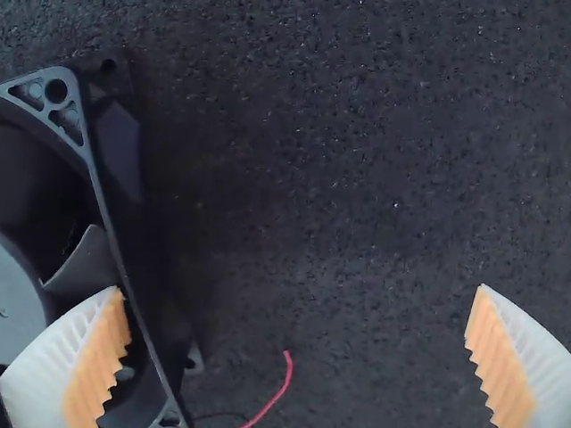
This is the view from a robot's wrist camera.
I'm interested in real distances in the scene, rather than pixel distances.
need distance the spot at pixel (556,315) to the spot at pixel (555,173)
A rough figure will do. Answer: 5 cm
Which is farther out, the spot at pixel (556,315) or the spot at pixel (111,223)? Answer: the spot at pixel (556,315)
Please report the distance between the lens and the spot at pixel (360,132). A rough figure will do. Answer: 11 cm
